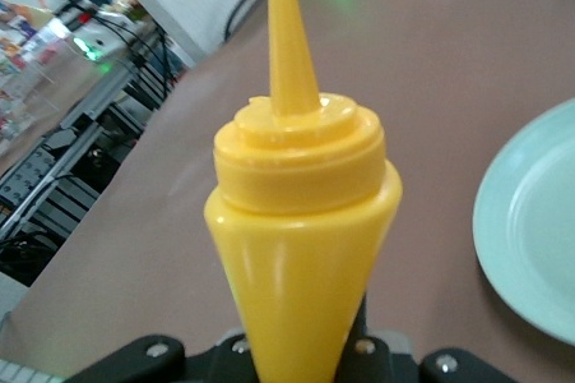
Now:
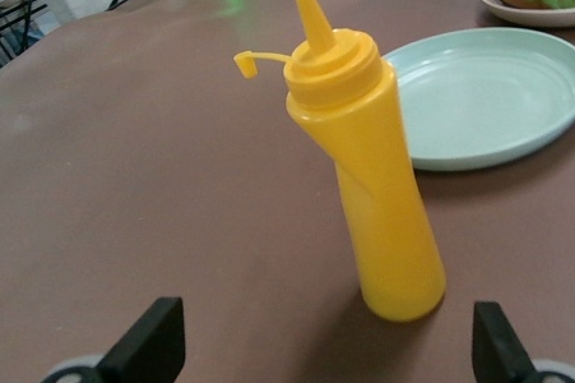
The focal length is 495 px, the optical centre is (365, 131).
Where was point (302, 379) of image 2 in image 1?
out of view
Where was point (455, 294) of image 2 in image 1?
out of view
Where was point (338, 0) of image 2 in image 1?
[450, 10]
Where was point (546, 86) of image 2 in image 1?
out of view
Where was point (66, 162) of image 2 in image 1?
[213, 264]
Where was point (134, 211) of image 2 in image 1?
hidden
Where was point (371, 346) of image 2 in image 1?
out of view
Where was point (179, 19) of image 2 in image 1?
hidden
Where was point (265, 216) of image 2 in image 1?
hidden
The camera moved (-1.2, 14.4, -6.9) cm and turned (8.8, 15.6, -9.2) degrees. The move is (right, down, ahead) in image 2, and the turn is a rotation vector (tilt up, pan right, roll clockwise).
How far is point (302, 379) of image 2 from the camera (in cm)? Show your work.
Same point in image 1: out of view, so can't triangulate
Depth by eye ≈ 24.2 cm
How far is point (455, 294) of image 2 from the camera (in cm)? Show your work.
Same point in image 1: out of view, so can't triangulate
Depth by eye ≈ 26.3 cm
